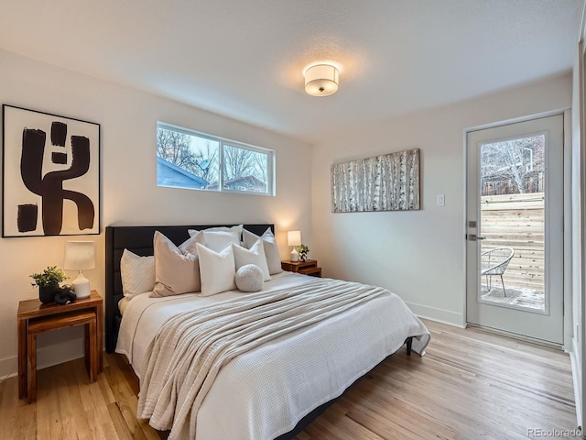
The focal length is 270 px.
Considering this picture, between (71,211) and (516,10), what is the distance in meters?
3.52

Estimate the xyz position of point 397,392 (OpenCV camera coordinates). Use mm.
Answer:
(724, 1191, 1888)

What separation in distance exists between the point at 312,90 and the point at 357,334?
1.93 m

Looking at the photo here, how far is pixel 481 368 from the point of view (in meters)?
2.20

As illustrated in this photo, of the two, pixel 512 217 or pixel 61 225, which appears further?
pixel 512 217

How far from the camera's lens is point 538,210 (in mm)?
2625

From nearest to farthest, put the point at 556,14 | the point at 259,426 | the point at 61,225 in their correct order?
the point at 259,426
the point at 556,14
the point at 61,225

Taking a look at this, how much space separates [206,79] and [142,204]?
4.46 ft

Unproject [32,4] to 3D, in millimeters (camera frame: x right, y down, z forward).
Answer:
(-1540, -1274, 1616)

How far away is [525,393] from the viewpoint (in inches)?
73.8

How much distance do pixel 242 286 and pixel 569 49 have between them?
10.4ft

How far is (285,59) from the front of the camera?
7.07 ft

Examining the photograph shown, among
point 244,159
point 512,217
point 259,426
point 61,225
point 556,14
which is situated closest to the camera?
point 259,426

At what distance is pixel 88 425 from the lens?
158 cm

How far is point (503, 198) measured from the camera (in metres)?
2.82

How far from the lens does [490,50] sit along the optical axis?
6.77ft

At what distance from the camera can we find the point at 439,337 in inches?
109

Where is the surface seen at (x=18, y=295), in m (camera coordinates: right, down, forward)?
(-2.14, 0.59, 2.13)

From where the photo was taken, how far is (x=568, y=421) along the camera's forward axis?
1.62 m

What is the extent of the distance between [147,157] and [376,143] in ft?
9.27

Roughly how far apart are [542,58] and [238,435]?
325cm

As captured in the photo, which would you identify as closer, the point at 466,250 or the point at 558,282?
the point at 558,282

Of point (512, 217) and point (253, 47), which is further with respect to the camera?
point (512, 217)
